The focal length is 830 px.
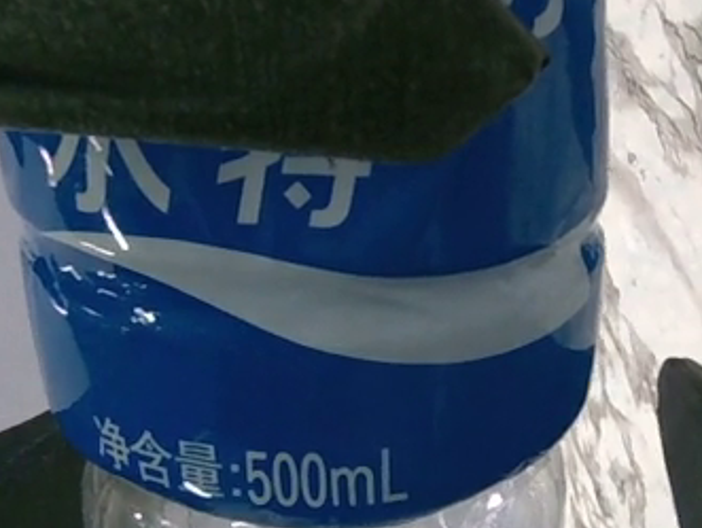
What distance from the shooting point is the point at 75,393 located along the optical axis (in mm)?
81

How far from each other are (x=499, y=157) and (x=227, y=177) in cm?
2.2

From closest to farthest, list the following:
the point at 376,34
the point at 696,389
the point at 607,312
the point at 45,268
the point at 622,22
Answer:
the point at 376,34, the point at 45,268, the point at 696,389, the point at 622,22, the point at 607,312

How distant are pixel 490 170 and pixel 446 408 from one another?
0.072ft

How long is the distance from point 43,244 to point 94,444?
0.76 inches

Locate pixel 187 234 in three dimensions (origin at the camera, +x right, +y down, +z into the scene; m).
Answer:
(-0.013, -0.002, 0.071)

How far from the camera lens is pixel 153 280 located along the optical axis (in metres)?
0.073

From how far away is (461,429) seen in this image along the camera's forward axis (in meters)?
0.077

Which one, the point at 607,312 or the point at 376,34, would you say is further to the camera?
the point at 607,312

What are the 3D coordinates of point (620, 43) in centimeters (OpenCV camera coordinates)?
(14.4, -11.8, 43.1)

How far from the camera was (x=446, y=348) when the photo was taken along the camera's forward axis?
73mm

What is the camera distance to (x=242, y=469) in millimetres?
76

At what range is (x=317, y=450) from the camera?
74mm

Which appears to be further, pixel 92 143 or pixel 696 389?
pixel 696 389

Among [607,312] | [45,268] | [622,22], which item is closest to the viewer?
[45,268]

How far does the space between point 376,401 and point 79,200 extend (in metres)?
0.031

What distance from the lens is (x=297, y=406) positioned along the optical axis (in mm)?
72

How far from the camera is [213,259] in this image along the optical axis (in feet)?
0.232

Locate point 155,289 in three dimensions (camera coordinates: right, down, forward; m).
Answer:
(-0.016, 0.002, 0.073)

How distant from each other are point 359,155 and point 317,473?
0.029 meters

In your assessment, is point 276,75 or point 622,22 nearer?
point 276,75

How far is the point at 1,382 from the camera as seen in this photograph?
0.656 meters
